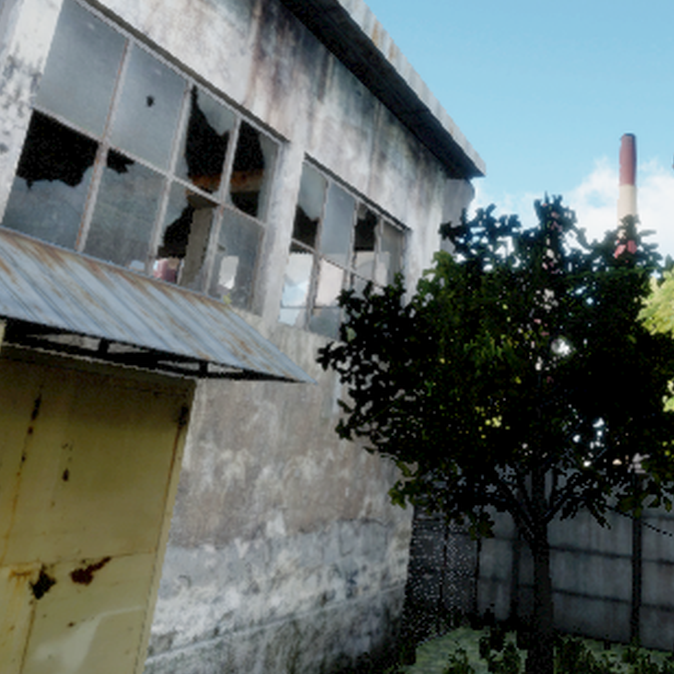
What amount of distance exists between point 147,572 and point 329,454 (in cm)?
363

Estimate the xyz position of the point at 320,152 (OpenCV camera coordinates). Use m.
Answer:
(-0.20, -2.95, 11.06)

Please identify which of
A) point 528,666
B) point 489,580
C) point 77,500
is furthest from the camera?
point 489,580

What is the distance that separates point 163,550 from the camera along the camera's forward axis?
28.7ft

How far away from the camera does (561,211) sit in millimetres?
10093

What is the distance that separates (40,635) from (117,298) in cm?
324

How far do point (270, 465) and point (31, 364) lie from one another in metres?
3.91

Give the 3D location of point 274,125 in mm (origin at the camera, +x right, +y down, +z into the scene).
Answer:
(-824, -3049, 10092)

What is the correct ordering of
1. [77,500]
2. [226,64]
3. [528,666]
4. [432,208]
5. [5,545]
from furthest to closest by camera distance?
[432,208] → [528,666] → [226,64] → [77,500] → [5,545]

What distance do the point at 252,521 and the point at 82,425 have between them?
3.14m

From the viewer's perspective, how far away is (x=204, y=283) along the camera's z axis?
937 cm

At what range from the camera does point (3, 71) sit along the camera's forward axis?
687 centimetres

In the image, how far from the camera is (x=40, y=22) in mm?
7127

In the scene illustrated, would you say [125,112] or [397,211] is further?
[125,112]

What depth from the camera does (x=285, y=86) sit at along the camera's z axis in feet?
33.7

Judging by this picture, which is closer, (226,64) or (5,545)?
(5,545)

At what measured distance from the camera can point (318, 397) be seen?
11.3 metres

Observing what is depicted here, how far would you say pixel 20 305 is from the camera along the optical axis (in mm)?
5507

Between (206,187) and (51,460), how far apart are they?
7755 mm

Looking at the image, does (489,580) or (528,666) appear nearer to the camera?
(528,666)

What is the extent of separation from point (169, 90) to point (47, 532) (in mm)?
9076

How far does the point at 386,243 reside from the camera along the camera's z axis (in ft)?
50.0

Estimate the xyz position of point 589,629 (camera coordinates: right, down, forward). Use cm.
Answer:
(587, 665, 1600)
